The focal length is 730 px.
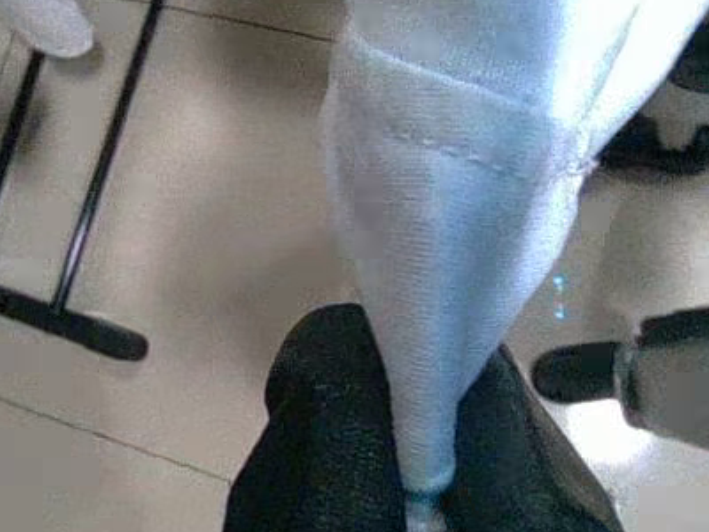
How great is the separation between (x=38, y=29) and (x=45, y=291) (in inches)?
12.38

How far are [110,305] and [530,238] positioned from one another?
2.821ft

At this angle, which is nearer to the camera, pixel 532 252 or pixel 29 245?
pixel 532 252

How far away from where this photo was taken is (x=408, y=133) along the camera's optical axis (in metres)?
0.061

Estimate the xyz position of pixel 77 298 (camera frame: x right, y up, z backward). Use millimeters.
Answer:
(-342, -42, -869)

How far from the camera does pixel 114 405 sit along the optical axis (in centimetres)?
84.4

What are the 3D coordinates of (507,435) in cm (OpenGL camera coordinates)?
(1.4, -1.5, -6.3)

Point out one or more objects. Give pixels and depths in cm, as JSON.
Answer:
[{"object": "cloth", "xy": [468, 128], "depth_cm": 6.0}]

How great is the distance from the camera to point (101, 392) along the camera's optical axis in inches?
33.33

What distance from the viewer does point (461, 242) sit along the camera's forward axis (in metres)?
0.061

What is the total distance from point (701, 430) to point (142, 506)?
2.099ft

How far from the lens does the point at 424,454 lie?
2.49 inches

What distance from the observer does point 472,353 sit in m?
0.065

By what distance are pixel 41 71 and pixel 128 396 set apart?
43.1cm

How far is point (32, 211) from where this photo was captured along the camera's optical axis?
35.10 inches

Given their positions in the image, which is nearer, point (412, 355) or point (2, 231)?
point (412, 355)

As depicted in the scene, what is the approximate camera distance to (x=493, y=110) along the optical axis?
0.060 m
